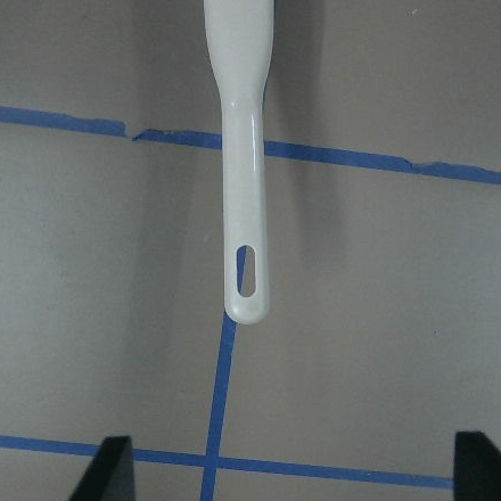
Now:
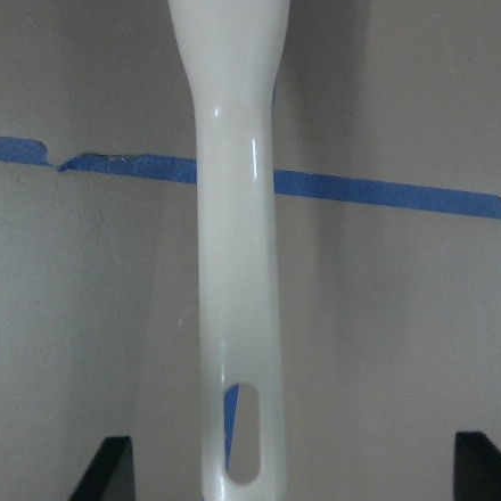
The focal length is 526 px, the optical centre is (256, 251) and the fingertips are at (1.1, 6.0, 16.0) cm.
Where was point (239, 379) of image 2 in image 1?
[245, 243]
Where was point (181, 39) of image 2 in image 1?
[212, 54]
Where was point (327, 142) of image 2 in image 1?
[297, 122]
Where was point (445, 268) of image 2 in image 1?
[371, 204]
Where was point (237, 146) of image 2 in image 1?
[244, 125]
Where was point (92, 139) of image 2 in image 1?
[154, 120]
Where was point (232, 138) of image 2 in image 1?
[242, 120]
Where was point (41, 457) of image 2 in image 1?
[114, 327]
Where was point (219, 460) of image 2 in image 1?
[234, 287]
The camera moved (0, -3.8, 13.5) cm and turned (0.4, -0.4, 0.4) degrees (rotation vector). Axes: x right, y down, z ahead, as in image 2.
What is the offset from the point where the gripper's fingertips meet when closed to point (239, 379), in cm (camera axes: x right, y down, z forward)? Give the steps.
Same point in image 1: (245, 243)
Lens distortion: small
Corrected for the turn = (245, 243) rotated by (-0.4, 0.4, -0.4) degrees = (249, 247)
Shift in y = 247 - 379 = -132 px
Pixels from centre = 247 - 251 = -4 px
Depth = (focal length · move down - pixels from centre · move ahead) / shift = (526 · (-3.8) - (-4) · 13.5) / (-132) = (-1998.8 - (-54)) / (-132) = -1944.8 / (-132) = 14.7 cm
Right of the camera = (x - centre x) · depth / focal length = (239 - 256) · 14.7 / 526 = -0.5 cm
Down from the camera = (y - centre y) · depth / focal length = (379 - 251) · 14.7 / 526 = 3.6 cm
Offset = (right, down, depth) - fingertips = (-0.5, 3.6, 14.7) - (1.1, 6.0, 16.0) = (-1.6, -2.4, -1.3) cm
Is that point where the fingertips would close? no
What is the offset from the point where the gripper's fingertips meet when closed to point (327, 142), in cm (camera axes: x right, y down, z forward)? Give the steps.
Same point in image 1: (297, 122)
Lens distortion: small
Corrected for the turn = (297, 122) rotated by (-0.4, 0.4, -0.4) degrees = (300, 126)
Shift in x = 300 - 327 = -27 px
Pixels from centre = 300 - 256 = 44 px
Depth = (focal length · move right - pixels from centre · move ahead) / shift = (526 · 0 - 44 · 13.5) / (-27) = (0 - 594) / (-27) = -594 / (-27) = 22.0 cm
Right of the camera = (x - centre x) · depth / focal length = (327 - 256) · 22.0 / 526 = 3.0 cm
Down from the camera = (y - centre y) · depth / focal length = (142 - 251) · 22.0 / 526 = -4.6 cm
Offset = (right, down, depth) - fingertips = (3.0, -4.6, 22.0) - (1.1, 6.0, 16.0) = (1.9, -10.6, 6.0) cm
Is that point where the fingertips would close? no
